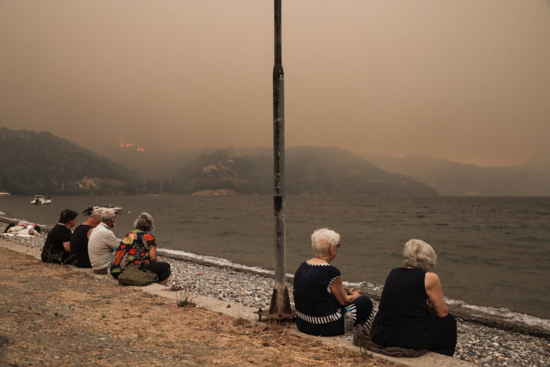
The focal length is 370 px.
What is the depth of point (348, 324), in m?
4.57
